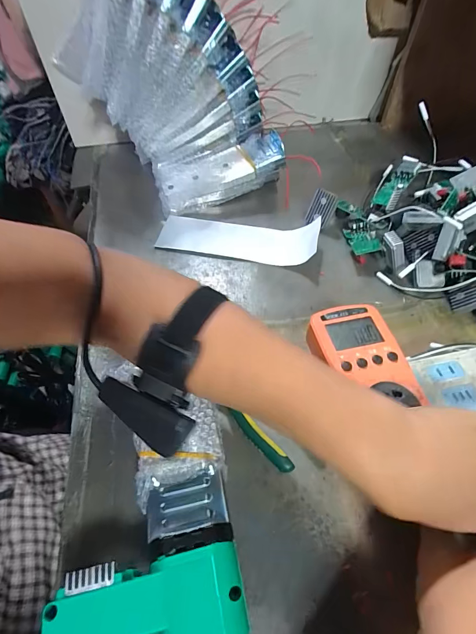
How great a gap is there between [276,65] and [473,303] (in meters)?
0.423

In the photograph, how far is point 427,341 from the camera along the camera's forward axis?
1.195ft

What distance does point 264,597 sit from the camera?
23.7cm

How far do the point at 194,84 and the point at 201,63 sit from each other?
26 millimetres

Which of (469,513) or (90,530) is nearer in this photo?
(469,513)

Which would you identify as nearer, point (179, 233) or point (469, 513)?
point (469, 513)

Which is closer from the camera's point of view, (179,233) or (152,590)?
(152,590)

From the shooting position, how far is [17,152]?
1.135m

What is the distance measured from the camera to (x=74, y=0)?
1.465 ft

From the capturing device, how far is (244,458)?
0.965 feet

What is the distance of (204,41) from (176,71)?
4.7 centimetres

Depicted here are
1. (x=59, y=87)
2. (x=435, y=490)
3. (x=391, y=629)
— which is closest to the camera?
(x=435, y=490)

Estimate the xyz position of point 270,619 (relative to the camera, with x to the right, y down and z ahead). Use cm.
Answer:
(2.2, 20.9, 23.0)

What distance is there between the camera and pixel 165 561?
21.0 centimetres

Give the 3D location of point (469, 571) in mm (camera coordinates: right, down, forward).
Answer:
(136, 150, 195)

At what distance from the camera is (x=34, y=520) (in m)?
0.340

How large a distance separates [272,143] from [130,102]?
0.201m

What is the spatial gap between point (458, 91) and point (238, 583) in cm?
79.0

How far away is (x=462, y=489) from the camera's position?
0.192 metres

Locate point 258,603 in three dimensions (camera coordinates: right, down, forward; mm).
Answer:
(15, 203, 236)

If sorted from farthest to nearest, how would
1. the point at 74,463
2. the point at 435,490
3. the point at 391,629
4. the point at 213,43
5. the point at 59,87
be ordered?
the point at 59,87 → the point at 213,43 → the point at 74,463 → the point at 391,629 → the point at 435,490

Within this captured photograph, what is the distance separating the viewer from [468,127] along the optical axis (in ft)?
2.104

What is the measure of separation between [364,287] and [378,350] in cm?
15.1
